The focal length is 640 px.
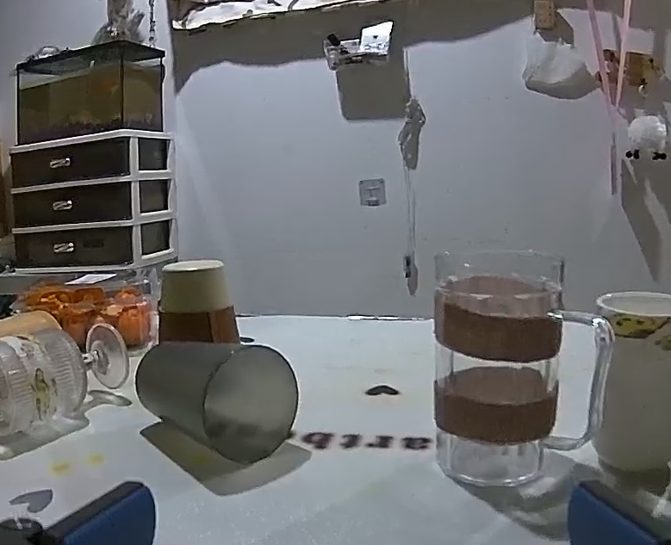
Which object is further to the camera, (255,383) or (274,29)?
(274,29)

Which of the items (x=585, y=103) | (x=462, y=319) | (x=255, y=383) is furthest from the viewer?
(x=585, y=103)

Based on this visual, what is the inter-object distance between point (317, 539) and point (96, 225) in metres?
1.09

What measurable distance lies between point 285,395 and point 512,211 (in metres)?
0.95

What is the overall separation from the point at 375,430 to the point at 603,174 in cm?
95.8

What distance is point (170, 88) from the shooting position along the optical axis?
1393 millimetres

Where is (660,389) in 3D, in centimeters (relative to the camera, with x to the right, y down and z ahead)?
(17.7, 6.1, 31.4)

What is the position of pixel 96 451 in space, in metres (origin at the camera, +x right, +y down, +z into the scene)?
(-0.166, 0.120, 0.407)

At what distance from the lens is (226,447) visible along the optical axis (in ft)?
1.25

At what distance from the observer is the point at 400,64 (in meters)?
1.26

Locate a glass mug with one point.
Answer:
(500, 368)

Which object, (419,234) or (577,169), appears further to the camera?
(419,234)

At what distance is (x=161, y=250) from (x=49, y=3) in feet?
2.45

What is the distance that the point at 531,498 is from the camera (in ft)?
1.06

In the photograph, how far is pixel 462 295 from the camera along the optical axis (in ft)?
1.10

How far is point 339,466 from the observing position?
0.38 metres

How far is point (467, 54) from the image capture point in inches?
48.18

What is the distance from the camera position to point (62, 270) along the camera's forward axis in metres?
1.26
